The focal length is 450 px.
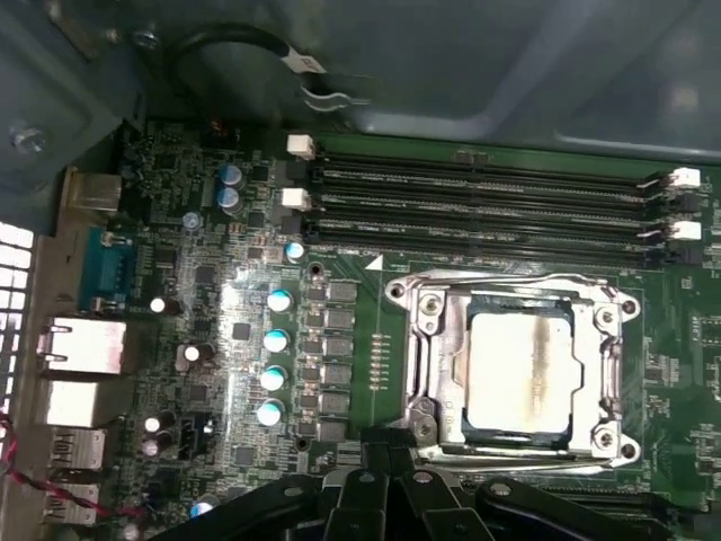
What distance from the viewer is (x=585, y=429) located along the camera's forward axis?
6.68 inches

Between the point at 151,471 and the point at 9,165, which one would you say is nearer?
the point at 9,165

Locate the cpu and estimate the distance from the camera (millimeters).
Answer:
(524,365), 170 millimeters

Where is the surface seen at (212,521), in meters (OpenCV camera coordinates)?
(-0.031, 0.052, 0.093)

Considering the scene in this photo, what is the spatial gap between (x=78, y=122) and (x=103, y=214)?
2.13 inches

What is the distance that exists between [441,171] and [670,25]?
87 mm

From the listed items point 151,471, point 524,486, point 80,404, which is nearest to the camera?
point 524,486

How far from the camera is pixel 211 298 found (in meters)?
0.175

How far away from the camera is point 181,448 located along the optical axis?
0.524 feet

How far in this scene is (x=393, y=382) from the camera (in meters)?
0.174

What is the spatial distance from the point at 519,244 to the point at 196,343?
135 millimetres

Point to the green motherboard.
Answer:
(227, 327)

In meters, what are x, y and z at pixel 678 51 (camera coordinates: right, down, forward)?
(0.089, -0.063, 0.124)

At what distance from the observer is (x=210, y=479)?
0.168 meters

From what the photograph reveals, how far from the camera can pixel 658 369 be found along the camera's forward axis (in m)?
0.180

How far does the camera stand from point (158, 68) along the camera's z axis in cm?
13.9

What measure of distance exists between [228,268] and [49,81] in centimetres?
8.7

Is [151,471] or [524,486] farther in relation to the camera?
[151,471]

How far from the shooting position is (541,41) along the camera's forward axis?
0.126m
